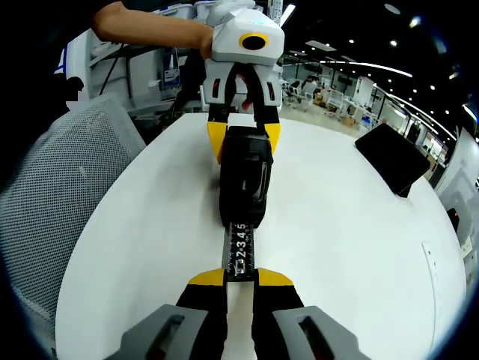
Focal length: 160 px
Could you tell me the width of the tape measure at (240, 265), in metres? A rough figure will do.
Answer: 0.02 m
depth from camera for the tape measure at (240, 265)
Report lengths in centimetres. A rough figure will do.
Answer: 12 cm
